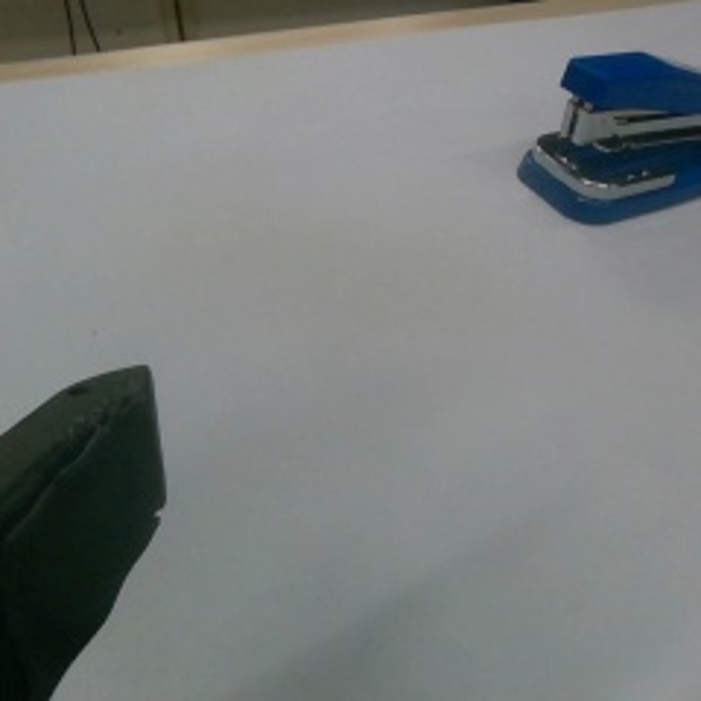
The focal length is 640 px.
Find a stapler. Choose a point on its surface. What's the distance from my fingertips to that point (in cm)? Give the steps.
Where the fingertips would meet: at (440, 393), depth ≈ 11.4 cm
Stapler: at (661, 138), depth ≈ 28.2 cm
Forward = object depth - fingertip depth = 28.2 - 11.4 = 16.8 cm
Right of the fingertips ≈ 11.3 cm
Down from the fingertips ≈ -10.2 cm
Straight-line distance = √(forward² + right² + down²) = √(16.8² + 11.3² + (-10.2)²) = 22.7 cm
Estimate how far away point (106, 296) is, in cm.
22.6
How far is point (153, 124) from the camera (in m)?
0.323
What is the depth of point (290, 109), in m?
0.344
